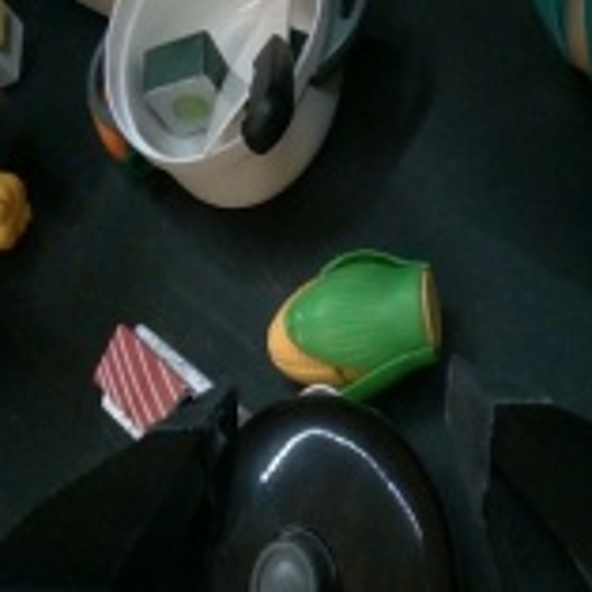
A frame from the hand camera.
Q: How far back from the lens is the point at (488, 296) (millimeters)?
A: 270 mm.
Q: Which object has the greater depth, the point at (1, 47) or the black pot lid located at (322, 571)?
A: The point at (1, 47).
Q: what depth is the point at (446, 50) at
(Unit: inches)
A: 12.3 in.
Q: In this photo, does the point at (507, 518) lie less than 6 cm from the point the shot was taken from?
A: No.
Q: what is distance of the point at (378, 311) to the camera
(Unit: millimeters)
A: 250 mm.
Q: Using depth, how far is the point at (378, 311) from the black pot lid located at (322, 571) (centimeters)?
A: 8.4 cm.
